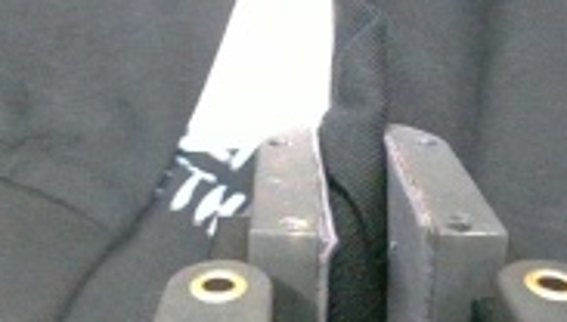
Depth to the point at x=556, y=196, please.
14.5 centimeters.
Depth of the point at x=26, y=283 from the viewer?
14.1 centimeters.
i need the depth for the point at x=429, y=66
15.7 centimeters.
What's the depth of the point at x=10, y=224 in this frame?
14.8 centimeters.
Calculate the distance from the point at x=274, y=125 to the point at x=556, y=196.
6.4 centimeters.
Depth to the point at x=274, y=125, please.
15.8 centimeters.
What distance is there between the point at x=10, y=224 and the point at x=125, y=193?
2.6 centimeters.
